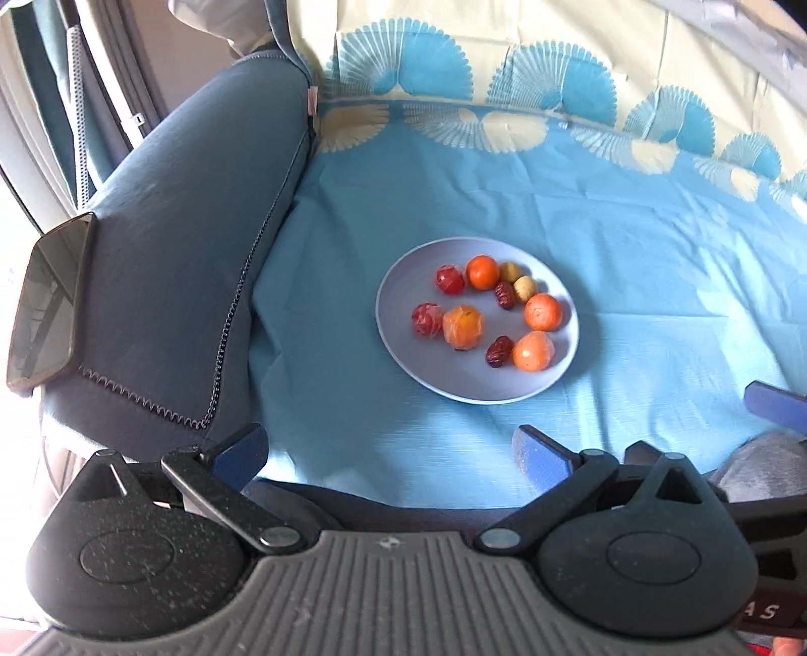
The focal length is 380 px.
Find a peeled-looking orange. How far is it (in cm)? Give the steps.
Location: (533, 351)
Edge pixels: (524, 335), (541, 371)
Apparent span = sqrt((541 - 524)^2 + (371 - 335)^2) = 40 px
Real span: about 3.5 cm
Distance = focal length * real span / apparent span = 380 * 3.5 / 40 = 33.2 cm
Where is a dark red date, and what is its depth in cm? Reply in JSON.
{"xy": [505, 295], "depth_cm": 36.2}
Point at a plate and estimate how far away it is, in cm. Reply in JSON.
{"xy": [404, 348], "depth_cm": 33.2}
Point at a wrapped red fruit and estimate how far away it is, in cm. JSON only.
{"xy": [450, 279], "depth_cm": 36.8}
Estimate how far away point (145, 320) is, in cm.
22.9
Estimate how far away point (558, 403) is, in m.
0.31
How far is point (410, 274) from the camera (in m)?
0.38
